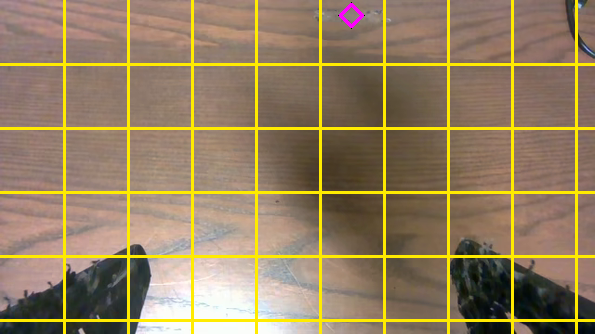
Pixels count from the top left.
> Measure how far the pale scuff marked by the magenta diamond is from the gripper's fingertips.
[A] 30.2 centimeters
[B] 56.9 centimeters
A
